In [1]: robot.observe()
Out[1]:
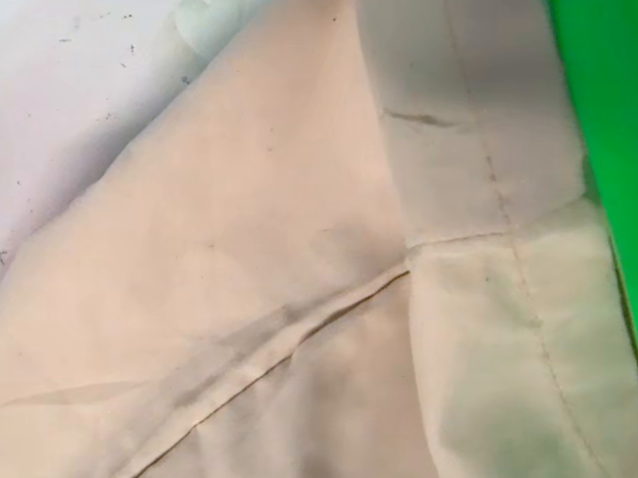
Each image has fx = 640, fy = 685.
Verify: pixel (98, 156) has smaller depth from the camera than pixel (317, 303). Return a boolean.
false
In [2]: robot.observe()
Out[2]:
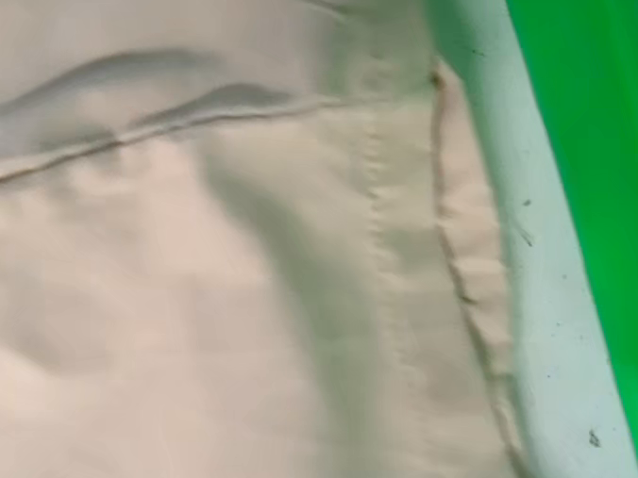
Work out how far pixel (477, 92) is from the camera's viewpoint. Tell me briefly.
From the lens, pixel (477, 92) is about 23.6 centimetres away.
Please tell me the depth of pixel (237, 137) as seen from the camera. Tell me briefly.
The picture puts pixel (237, 137) at a depth of 21.8 centimetres.
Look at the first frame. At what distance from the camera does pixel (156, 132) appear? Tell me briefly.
The z-distance from the camera to pixel (156, 132) is 26.2 centimetres.
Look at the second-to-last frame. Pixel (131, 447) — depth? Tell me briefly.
The camera sees pixel (131, 447) at a depth of 25.2 centimetres.
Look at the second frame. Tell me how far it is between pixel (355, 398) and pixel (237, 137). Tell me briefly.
distance from pixel (355, 398) to pixel (237, 137) is roughly 9.4 centimetres
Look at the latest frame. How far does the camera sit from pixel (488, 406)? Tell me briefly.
The range from the camera to pixel (488, 406) is 23.3 centimetres.
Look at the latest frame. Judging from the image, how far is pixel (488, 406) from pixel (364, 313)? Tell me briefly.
The distance from pixel (488, 406) to pixel (364, 313) is 5.0 centimetres.
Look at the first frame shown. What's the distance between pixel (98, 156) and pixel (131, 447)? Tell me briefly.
The distance separating pixel (98, 156) and pixel (131, 447) is roughly 12.3 centimetres.
